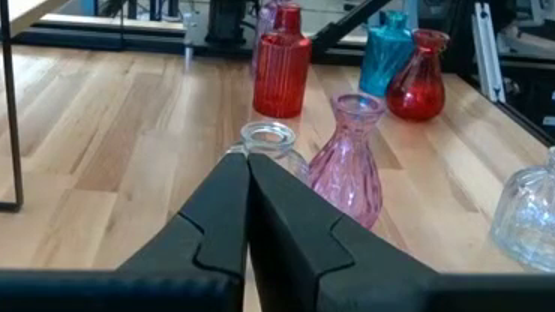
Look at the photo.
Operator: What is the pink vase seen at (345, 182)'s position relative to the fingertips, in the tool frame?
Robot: 8.7 centimeters right / 12.3 centimeters down / 20.5 centimeters forward
